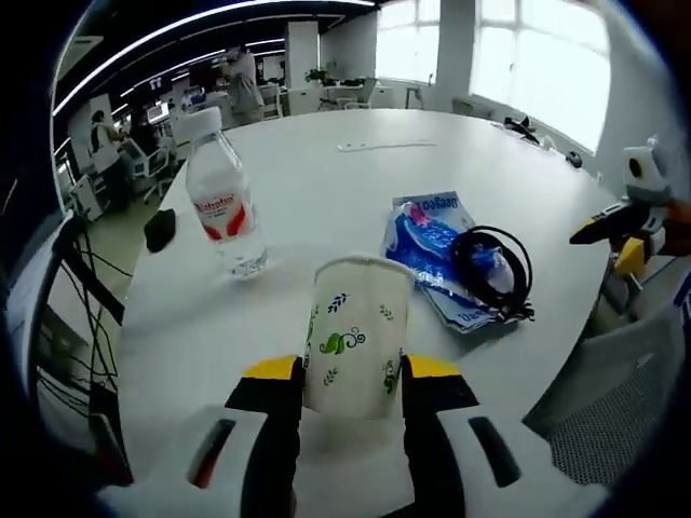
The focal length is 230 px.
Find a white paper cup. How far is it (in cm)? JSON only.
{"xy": [358, 318], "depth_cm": 10.1}
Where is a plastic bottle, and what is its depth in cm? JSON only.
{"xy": [217, 180], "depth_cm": 14.9}
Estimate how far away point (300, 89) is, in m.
2.485
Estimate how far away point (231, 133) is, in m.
0.738
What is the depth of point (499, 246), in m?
0.223
